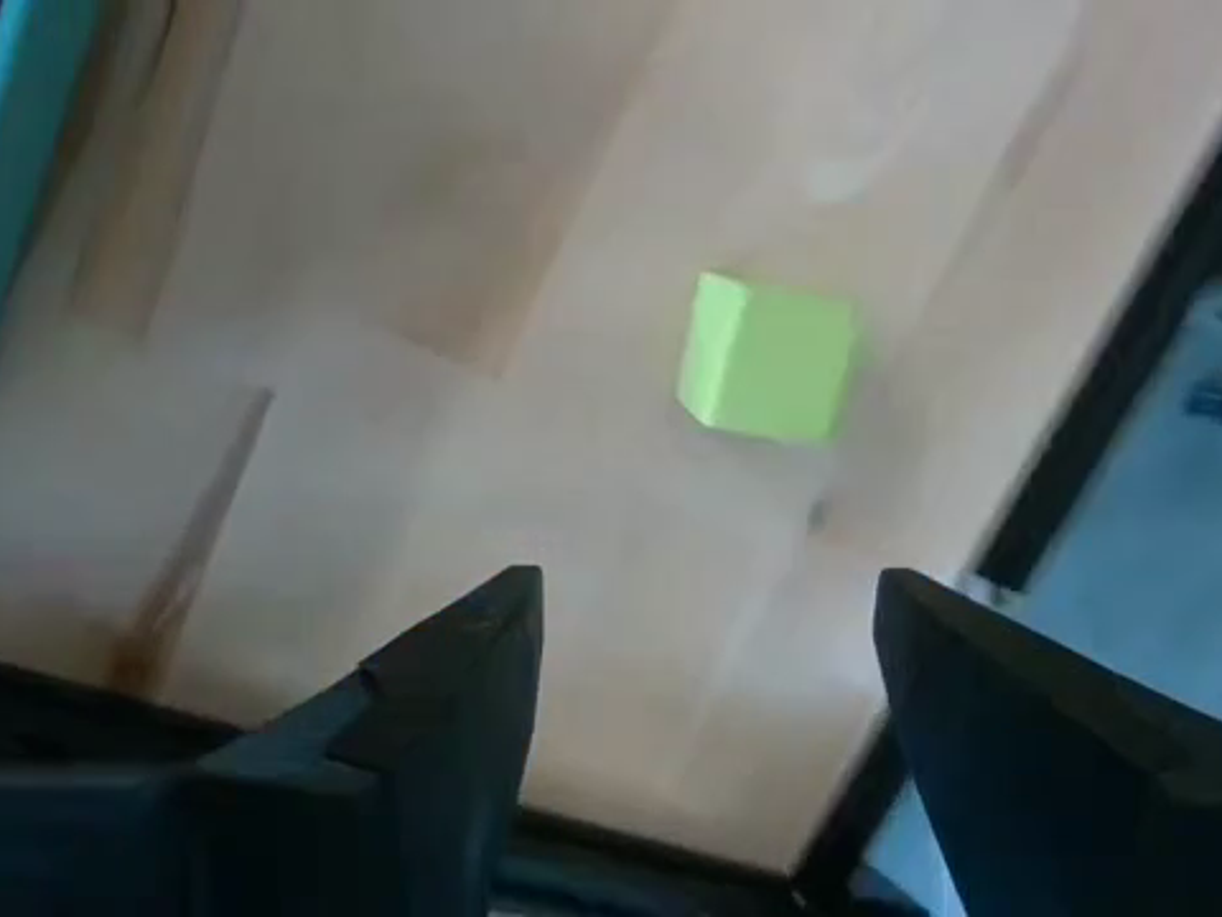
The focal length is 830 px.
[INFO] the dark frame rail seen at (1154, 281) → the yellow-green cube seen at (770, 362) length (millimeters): 123
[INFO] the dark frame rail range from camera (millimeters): 219
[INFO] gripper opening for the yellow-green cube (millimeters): 39
